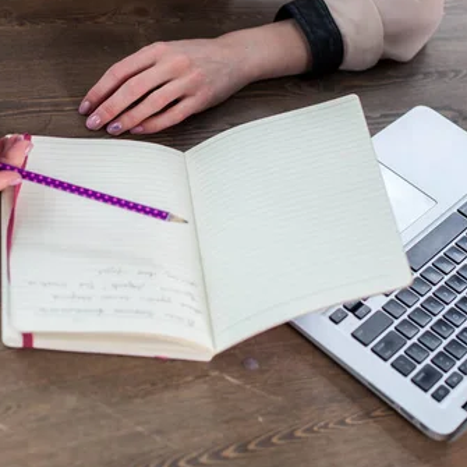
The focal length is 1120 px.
The overall length of the open notebook works out to 29.9 centimeters.
Going straight from the purple pencil near (77, 190) to the lined paper near (290, 219) covers 16.8 centimeters.
